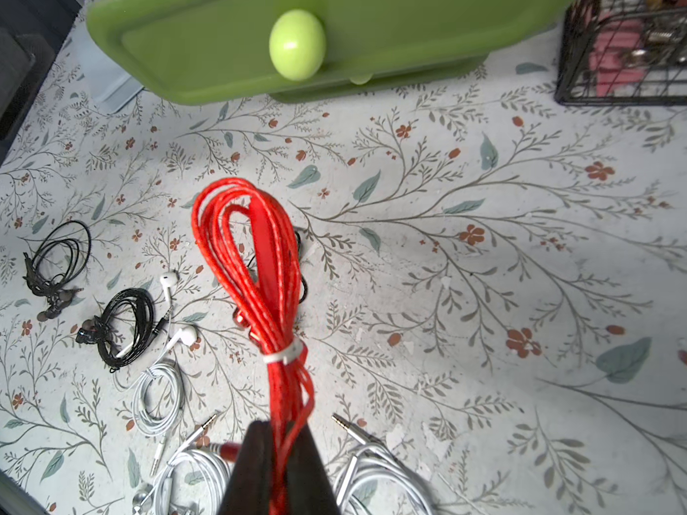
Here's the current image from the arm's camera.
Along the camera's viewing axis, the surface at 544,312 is 25 centimetres out.
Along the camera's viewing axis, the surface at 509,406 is 24 centimetres out.
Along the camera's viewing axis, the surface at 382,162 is 31 centimetres out.
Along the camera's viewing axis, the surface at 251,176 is 34 centimetres out.
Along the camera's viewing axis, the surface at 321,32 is 13 centimetres out.
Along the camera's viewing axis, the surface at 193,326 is 30 centimetres out.
